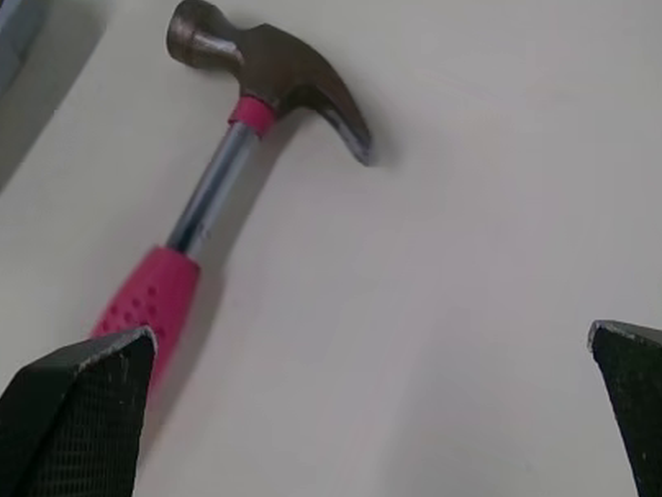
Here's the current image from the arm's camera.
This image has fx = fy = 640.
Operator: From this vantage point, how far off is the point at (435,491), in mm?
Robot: 156 mm
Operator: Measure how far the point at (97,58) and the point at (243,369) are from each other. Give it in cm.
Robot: 10.8 cm
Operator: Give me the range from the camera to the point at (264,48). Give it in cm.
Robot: 19.4 cm
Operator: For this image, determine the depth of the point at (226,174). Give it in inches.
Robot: 7.3 in
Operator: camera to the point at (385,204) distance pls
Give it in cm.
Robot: 18.9 cm
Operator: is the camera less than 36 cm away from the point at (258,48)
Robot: yes
